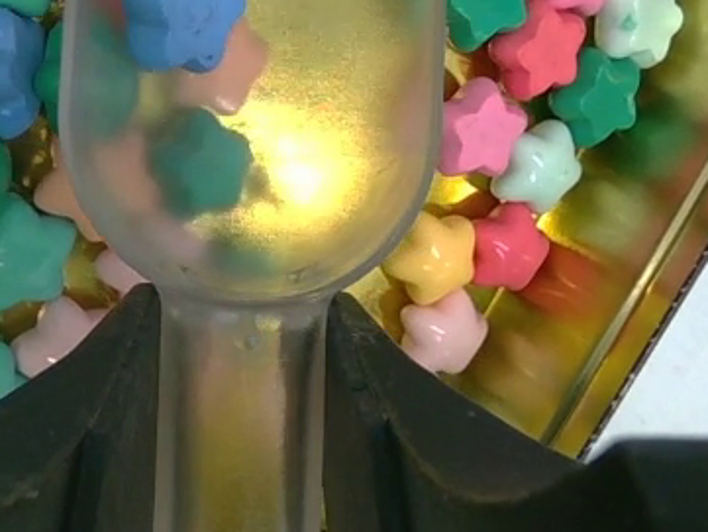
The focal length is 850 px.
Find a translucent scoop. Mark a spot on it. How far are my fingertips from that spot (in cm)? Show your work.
Where the fingertips would meet: pixel (239, 308), depth ≈ 14.9 cm
Translucent scoop: pixel (248, 165), depth ≈ 12.8 cm
Forward = object depth - fingertip depth = 12.8 - 14.9 = -2.1 cm
Right of the fingertips ≈ 0.2 cm
Down from the fingertips ≈ -2.4 cm
Straight-line distance = √(forward² + right² + down²) = √((-2.1)² + 0.2² + (-2.4)²) = 3.2 cm
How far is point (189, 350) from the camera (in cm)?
12.6
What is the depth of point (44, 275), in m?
0.167
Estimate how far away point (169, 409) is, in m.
0.127
